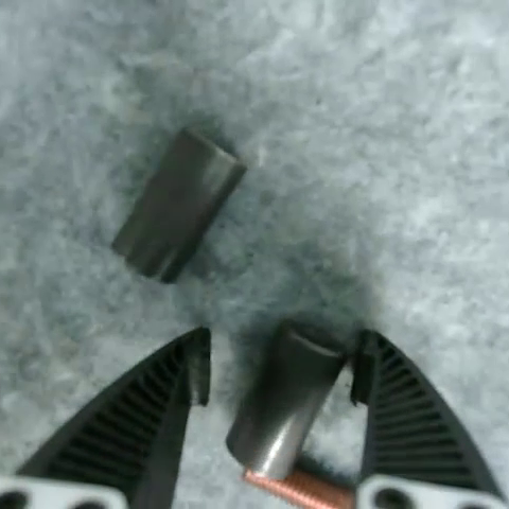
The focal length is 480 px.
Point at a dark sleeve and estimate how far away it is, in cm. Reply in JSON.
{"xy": [284, 398], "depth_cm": 10.7}
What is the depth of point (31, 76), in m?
0.116
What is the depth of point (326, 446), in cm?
12.0
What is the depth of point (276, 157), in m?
0.112
